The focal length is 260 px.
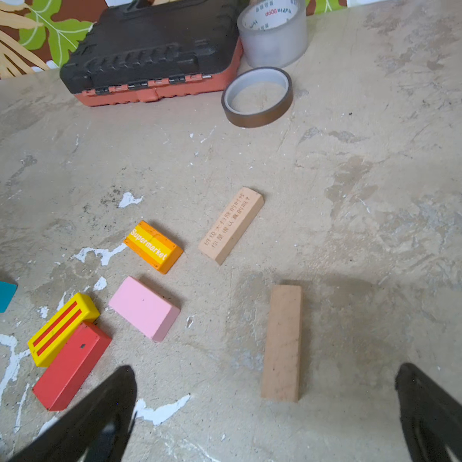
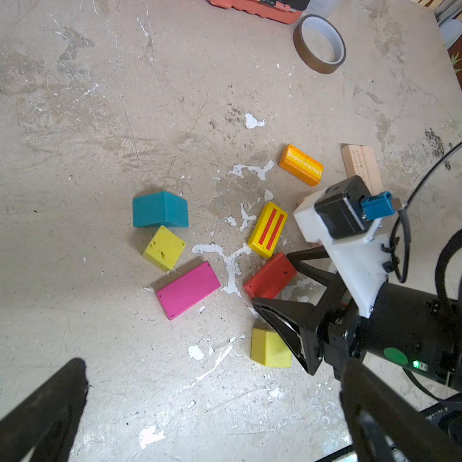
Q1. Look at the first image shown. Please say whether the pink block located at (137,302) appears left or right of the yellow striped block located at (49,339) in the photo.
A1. right

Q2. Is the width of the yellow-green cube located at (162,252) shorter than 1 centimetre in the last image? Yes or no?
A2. No.

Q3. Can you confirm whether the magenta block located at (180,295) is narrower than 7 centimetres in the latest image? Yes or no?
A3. Yes.

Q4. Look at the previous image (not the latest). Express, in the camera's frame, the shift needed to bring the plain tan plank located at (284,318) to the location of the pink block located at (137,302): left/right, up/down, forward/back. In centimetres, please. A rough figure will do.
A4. 13 left, then 0 up, then 3 forward

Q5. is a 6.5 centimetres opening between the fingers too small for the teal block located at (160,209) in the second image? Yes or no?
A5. No.

